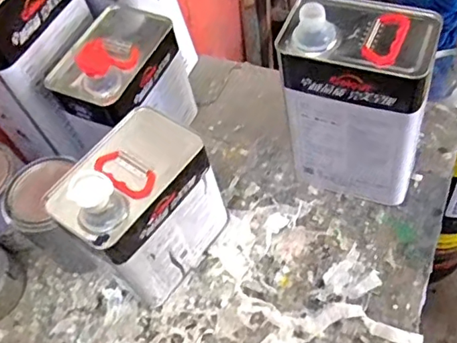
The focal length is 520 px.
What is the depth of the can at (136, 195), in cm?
63.5
